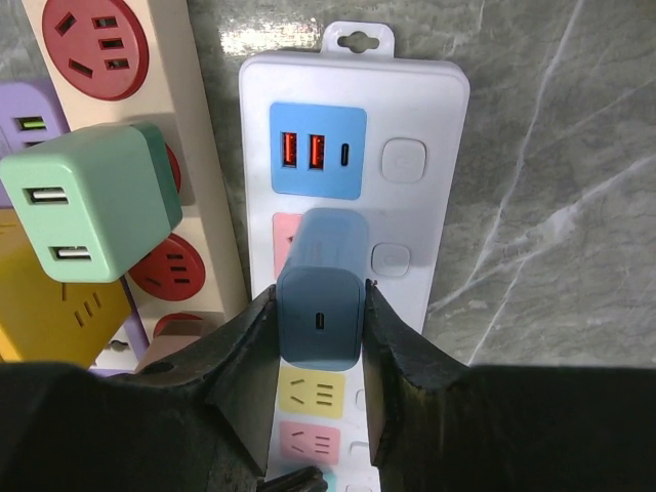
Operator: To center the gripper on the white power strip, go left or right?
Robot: right
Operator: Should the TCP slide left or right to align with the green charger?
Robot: left
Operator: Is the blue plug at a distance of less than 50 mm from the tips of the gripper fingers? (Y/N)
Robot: Y.
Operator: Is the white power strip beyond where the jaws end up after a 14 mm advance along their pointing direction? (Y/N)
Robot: Y.
